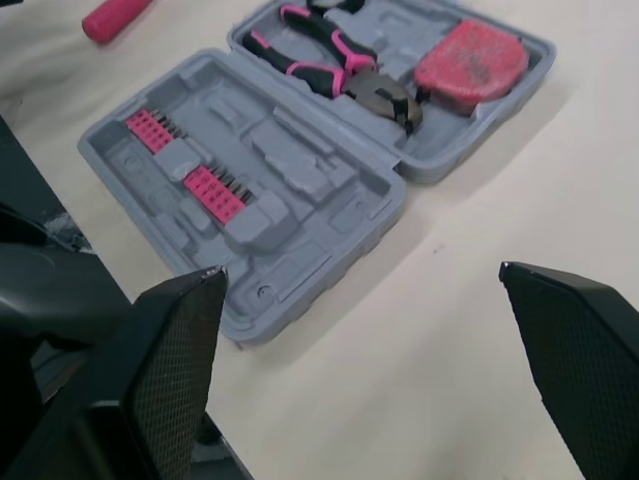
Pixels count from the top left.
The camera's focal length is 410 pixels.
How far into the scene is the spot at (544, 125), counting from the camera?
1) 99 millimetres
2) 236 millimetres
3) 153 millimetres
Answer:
2)
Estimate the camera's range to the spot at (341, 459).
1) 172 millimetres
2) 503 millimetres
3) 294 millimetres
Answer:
1)
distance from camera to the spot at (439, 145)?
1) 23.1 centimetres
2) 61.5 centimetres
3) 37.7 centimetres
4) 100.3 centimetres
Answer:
1)
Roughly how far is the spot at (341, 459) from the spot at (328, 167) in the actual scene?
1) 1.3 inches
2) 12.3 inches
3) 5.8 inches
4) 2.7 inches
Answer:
3)
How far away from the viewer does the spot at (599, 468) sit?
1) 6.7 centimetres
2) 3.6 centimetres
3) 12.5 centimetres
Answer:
1)
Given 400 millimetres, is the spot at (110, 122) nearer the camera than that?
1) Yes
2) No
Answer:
1)
